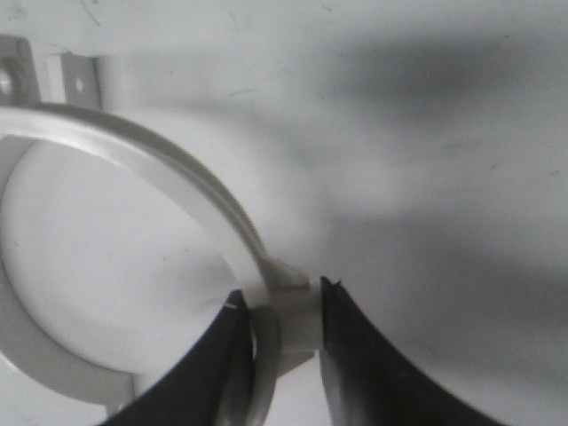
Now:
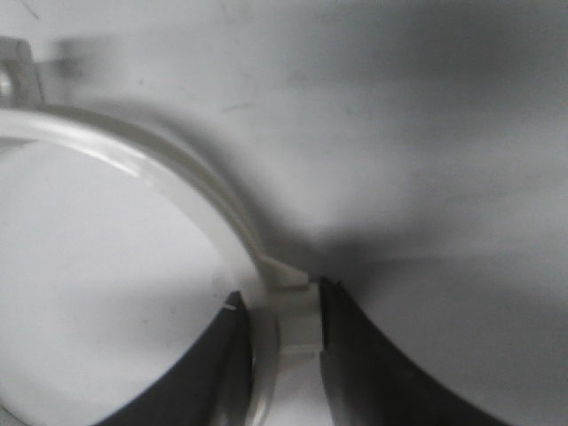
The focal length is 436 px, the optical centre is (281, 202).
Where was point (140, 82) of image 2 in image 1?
[171, 73]
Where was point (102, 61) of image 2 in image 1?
[143, 57]
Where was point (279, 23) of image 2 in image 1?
[274, 32]
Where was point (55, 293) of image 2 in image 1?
[96, 235]
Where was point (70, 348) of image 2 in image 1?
[105, 280]
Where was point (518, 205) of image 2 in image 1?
[446, 168]
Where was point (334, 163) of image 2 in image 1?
[312, 136]
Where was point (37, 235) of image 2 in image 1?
[86, 189]
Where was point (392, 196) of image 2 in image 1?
[355, 161]
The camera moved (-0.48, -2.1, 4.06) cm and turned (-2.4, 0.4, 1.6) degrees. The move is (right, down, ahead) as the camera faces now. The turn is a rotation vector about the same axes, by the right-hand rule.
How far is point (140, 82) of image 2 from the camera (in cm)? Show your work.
In image 1: (171, 73)
Lens distortion: small
Corrected for the turn = (171, 73) rotated by (2.4, -0.4, -1.6) degrees = (162, 56)
Shift in y = 56 - 82 = -26 px
Pixels from centre = 56 - 202 = -146 px
Depth = (focal length * move down - pixels from centre * move ahead) / shift = (436 * (-2.1) - (-146) * 4.06) / (-26) = (-915.6 - (-592.76)) / (-26) = -322.84 / (-26) = 12.4 cm
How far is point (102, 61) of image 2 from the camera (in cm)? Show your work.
In image 1: (143, 57)
Lens distortion: small
Corrected for the turn = (143, 57) rotated by (2.4, -0.4, -1.6) degrees = (133, 40)
Shift in x = 133 - 102 = 31 px
Pixels from centre = 133 - 281 = -148 px
Depth = (focal length * move right - pixels from centre * move ahead) / shift = (436 * (-0.48) - (-148) * 4.06) / 31 = (-209.28 - (-600.88)) / 31 = 391.6 / 31 = 12.6 cm
